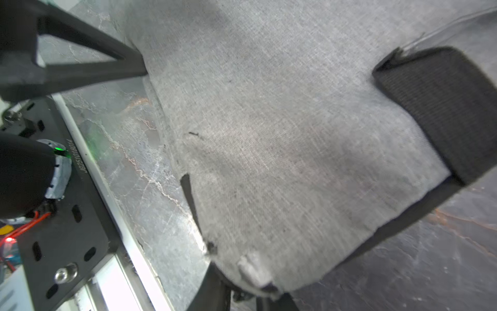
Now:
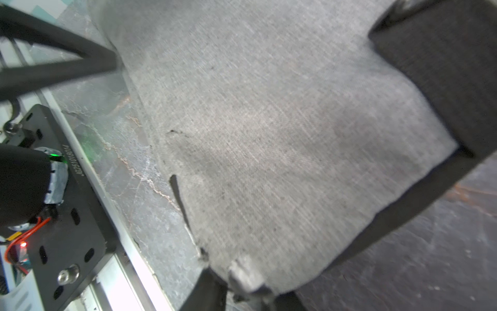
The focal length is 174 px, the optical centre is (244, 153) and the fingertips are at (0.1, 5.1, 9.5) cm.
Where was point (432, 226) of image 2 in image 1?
[417, 244]
